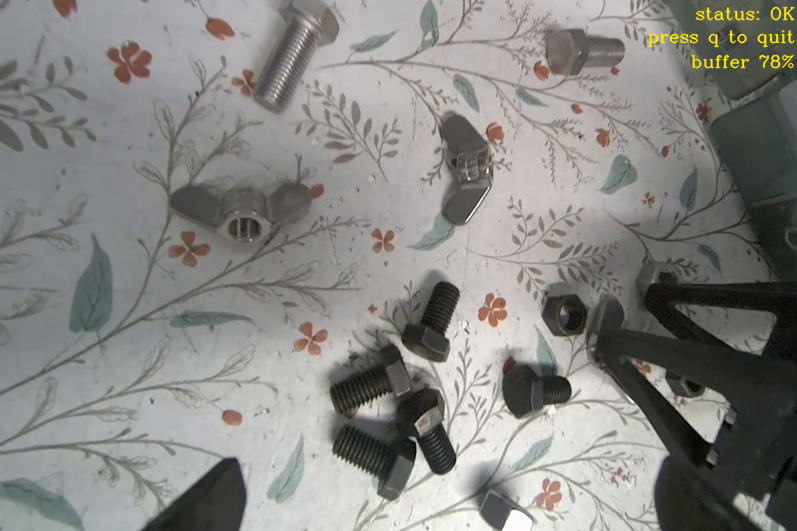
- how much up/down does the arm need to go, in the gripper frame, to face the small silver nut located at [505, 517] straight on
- 9.9 cm down
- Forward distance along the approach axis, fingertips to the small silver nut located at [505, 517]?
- 5.4 cm
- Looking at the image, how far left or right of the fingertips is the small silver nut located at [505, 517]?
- 2.7 cm to the right
